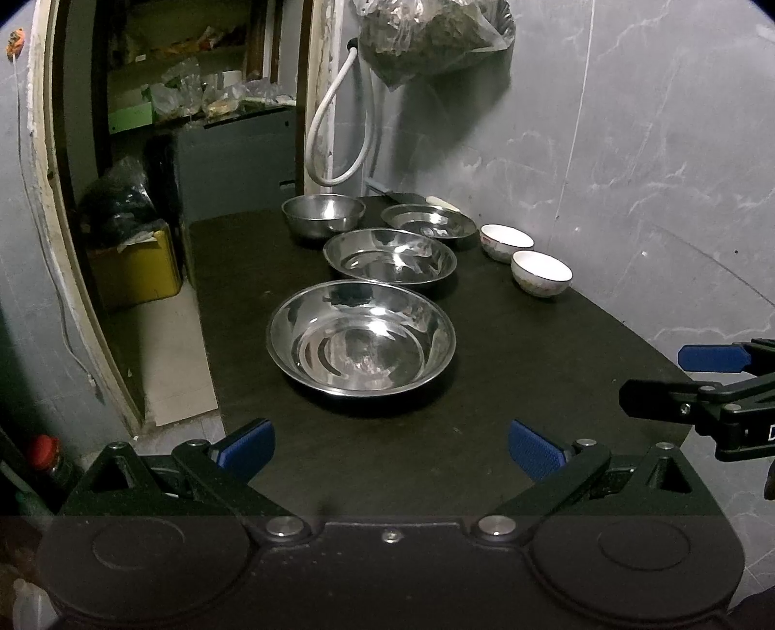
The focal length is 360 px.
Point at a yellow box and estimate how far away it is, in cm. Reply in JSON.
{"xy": [138, 274], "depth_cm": 135.1}
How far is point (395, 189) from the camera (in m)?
0.819
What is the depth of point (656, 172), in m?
0.335
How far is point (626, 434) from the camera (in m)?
0.281
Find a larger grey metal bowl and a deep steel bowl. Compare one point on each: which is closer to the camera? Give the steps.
Larger grey metal bowl: at (345, 338), depth ≈ 32.8 cm
Deep steel bowl: at (394, 257), depth ≈ 49.6 cm
Depths: 32.8 < 49.6
Closer: larger grey metal bowl
